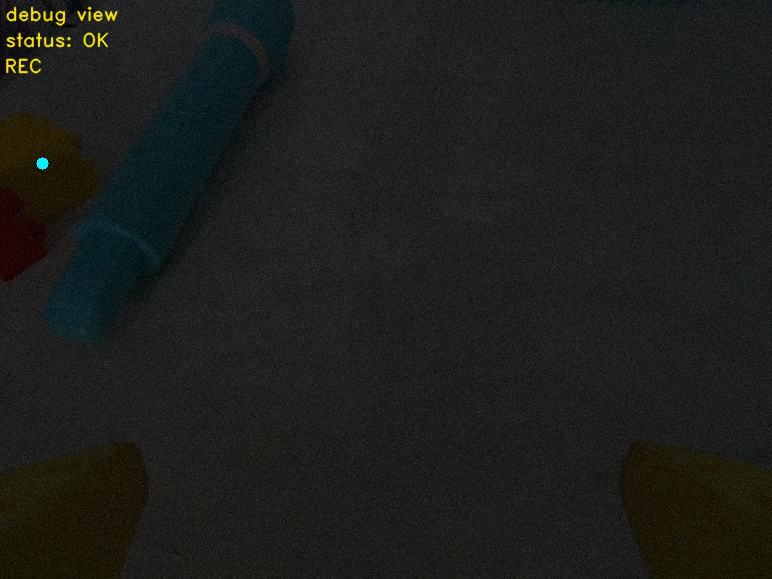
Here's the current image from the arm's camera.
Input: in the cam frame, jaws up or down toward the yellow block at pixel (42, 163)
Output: up
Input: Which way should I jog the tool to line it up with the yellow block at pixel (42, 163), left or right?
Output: left
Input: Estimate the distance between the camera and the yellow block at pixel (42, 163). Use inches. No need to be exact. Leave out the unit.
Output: 8
